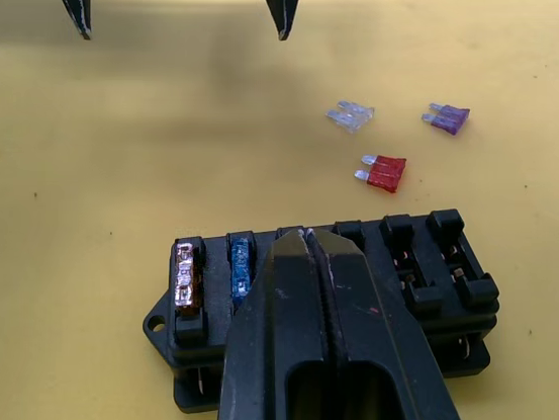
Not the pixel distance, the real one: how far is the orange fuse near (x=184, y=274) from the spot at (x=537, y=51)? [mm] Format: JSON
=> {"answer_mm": 257}
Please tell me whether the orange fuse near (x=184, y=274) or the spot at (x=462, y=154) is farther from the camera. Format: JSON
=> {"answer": "spot at (x=462, y=154)"}
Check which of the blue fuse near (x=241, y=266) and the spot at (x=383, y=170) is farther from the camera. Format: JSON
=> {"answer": "spot at (x=383, y=170)"}
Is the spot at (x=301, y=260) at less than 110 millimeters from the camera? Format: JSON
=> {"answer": true}
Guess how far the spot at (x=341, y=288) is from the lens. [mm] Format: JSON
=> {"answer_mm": 68}
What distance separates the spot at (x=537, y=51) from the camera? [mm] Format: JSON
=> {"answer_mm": 245}
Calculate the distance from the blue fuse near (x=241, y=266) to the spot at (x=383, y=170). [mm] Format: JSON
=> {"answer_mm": 91}
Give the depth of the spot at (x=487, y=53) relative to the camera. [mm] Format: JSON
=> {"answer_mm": 245}
